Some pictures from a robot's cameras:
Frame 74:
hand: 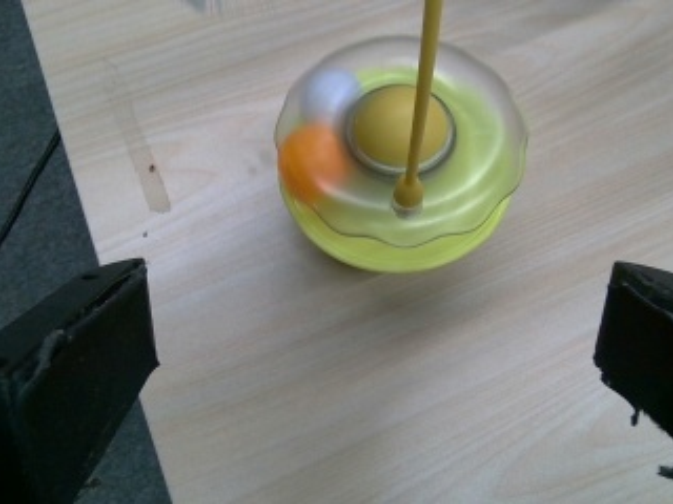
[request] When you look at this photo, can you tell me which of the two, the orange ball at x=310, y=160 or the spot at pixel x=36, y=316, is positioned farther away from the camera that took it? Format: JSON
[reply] {"result": "orange ball at x=310, y=160"}
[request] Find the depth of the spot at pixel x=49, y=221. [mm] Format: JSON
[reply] {"result_mm": 853}
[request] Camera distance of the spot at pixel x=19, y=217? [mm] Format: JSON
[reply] {"result_mm": 855}
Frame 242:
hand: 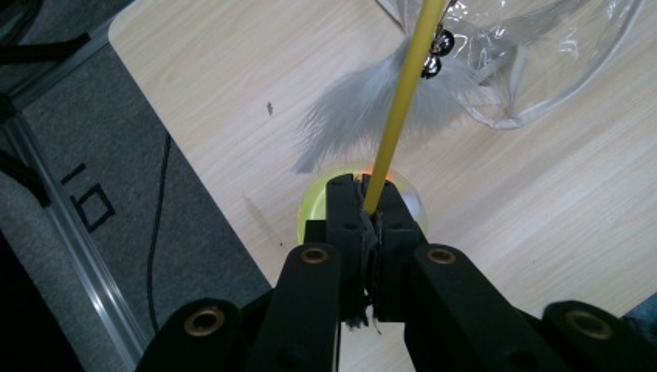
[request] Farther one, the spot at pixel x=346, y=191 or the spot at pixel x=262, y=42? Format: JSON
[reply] {"result": "spot at pixel x=262, y=42"}
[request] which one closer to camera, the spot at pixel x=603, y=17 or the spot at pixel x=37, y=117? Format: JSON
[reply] {"result": "spot at pixel x=603, y=17"}
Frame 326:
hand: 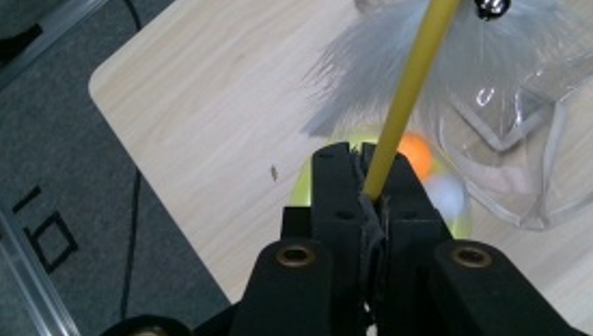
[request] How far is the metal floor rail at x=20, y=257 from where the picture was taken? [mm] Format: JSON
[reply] {"result_mm": 1238}
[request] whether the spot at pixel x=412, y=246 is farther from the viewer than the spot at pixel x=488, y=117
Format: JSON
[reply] {"result": false}
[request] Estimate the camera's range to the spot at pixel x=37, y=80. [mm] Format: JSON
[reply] {"result_mm": 1288}
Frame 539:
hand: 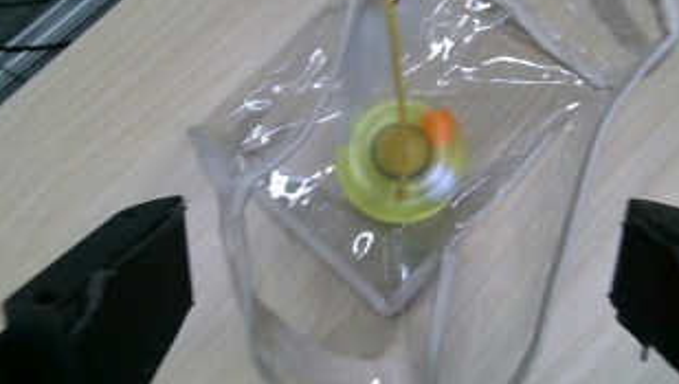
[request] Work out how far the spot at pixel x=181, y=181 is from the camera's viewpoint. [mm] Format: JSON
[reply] {"result_mm": 371}
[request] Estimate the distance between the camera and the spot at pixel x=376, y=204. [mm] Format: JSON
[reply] {"result_mm": 320}
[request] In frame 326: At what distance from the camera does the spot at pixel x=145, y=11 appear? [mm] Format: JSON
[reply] {"result_mm": 1233}
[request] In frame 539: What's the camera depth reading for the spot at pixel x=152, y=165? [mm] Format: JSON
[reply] {"result_mm": 375}
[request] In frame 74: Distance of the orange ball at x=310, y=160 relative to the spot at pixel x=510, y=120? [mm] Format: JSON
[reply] {"result_mm": 69}
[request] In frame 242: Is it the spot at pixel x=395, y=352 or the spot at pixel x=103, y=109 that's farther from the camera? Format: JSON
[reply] {"result": "spot at pixel x=103, y=109"}
